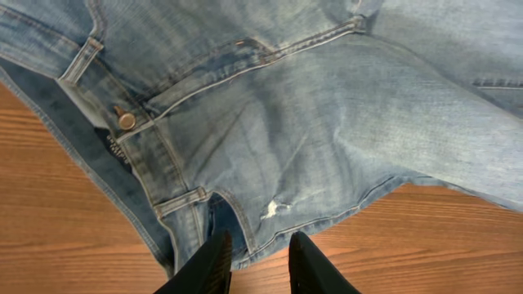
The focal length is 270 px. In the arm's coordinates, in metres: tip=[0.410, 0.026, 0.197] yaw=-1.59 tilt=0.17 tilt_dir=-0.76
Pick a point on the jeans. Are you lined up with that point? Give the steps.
Jeans: at (246, 114)
Spot straight below the gripper: (239, 118)
Error right in the picture ≈ 0.007 m
Error up in the picture ≈ 0.003 m
Picture right, in the arm's axes = (cos(yaw), sin(yaw)) = (cos(-1.59), sin(-1.59)) = (-0.019, -1.000)
Picture up, in the arm's axes = (-sin(yaw), cos(yaw)) = (1.000, -0.019)
Move = error right * picture right + error up * picture up = 0.007 * (-0.019, -1.000) + 0.003 * (1.000, -0.019) = (0.003, -0.007) m
Target = tip + move = (0.410, 0.026) + (0.003, -0.007) = (0.413, 0.019) m
Length of the move = sqrt(0.003^2 + (-0.007)^2) = 0.008 m
Lined up (within 0.02 m)? 0.008 < 0.02, so yes
